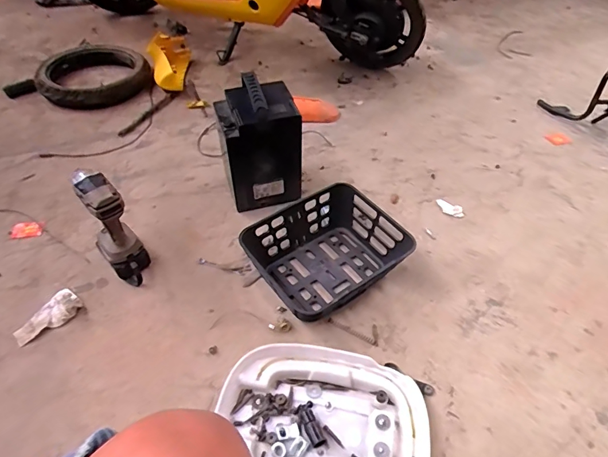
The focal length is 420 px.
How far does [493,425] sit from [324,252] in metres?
0.51

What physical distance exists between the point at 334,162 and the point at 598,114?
41.74 inches

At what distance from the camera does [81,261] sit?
97.2 centimetres

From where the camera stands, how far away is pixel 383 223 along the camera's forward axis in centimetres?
102.7

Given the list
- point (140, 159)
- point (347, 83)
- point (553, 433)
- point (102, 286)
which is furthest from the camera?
point (347, 83)

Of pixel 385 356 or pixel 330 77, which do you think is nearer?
pixel 385 356

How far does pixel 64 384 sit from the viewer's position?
2.580 feet

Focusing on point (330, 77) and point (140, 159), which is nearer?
point (140, 159)

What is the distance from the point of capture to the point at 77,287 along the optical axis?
0.92m

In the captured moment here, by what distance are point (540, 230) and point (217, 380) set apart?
3.063ft

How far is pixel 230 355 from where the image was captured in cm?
85.1

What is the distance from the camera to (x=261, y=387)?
785 millimetres

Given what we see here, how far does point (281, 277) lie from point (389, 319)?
26.4 centimetres

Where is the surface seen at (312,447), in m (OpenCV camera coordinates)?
(0.015, 0.378, 0.715)

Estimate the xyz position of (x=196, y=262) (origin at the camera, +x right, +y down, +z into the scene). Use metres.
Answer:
(-0.255, 0.080, 1.001)

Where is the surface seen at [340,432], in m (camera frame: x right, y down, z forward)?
(0.065, 0.365, 0.741)

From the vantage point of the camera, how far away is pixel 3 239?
3.210 feet

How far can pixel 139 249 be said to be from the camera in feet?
3.05

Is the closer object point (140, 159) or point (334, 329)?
point (334, 329)

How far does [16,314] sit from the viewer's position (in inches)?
33.66

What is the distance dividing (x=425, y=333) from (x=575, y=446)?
32.7 centimetres

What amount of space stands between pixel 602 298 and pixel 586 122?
2.903 feet

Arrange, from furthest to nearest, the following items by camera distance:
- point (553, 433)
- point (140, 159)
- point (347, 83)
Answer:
1. point (347, 83)
2. point (140, 159)
3. point (553, 433)
